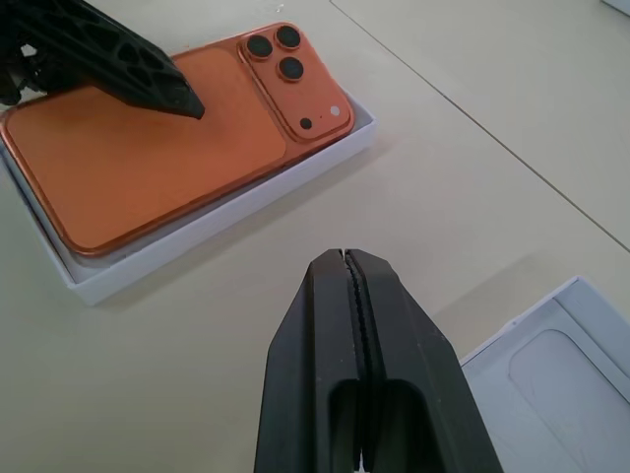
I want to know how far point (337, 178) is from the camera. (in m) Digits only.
0.228

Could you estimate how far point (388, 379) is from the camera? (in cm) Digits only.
5.8

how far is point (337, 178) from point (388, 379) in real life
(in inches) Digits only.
7.0

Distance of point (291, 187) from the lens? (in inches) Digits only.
8.6

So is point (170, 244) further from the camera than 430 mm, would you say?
no

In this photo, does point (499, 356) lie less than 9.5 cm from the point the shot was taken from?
no

